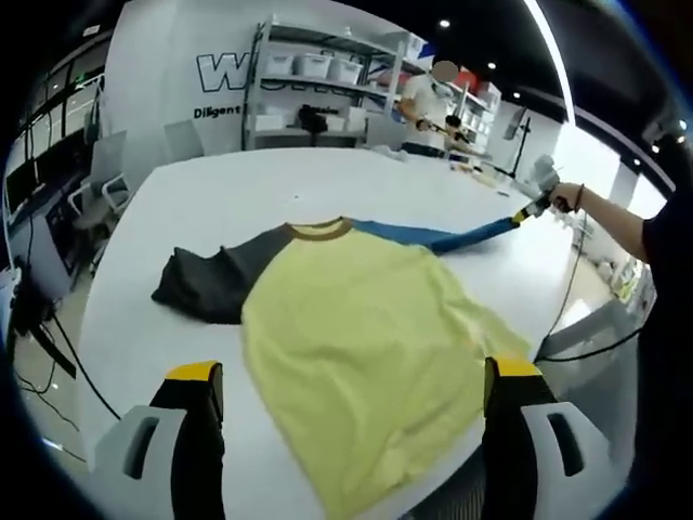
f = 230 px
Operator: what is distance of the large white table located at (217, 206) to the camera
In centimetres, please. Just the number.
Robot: 45.2
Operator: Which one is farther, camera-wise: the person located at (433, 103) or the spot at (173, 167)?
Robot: person located at (433, 103)
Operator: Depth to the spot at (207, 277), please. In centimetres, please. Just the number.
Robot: 26.5
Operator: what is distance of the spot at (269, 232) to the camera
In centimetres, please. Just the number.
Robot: 39.2
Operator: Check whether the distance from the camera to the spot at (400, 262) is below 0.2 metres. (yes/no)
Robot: No.
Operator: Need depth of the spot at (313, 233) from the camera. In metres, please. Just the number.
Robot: 0.412
